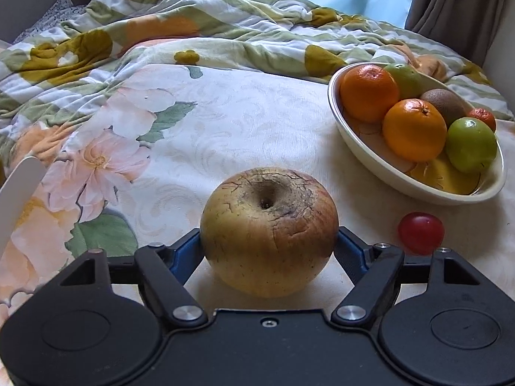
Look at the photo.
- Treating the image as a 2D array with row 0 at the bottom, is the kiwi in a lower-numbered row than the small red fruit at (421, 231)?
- No.
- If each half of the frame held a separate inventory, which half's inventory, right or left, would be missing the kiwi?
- Left.
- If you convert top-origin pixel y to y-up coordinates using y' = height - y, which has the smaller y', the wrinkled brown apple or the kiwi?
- The wrinkled brown apple.
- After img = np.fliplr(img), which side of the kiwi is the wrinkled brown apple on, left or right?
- Right.
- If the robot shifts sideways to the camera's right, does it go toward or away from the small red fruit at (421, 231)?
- Toward.
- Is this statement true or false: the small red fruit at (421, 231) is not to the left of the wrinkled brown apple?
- True.
